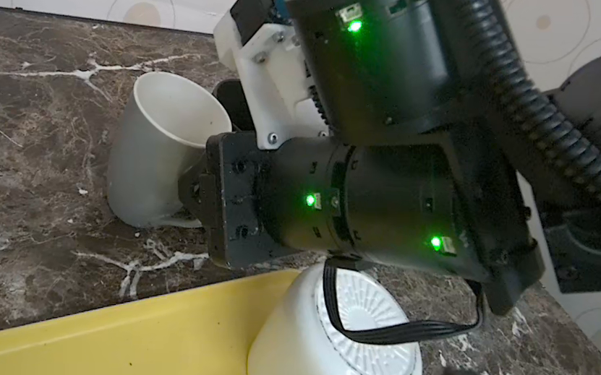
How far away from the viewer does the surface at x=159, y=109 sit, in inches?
~14.6 in
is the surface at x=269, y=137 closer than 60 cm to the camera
Yes
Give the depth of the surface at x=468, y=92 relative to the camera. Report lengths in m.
~0.183 m
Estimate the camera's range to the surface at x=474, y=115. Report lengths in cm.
~18.6 cm
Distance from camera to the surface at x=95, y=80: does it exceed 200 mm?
Yes
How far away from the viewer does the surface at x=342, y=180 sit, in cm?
~22.9 cm
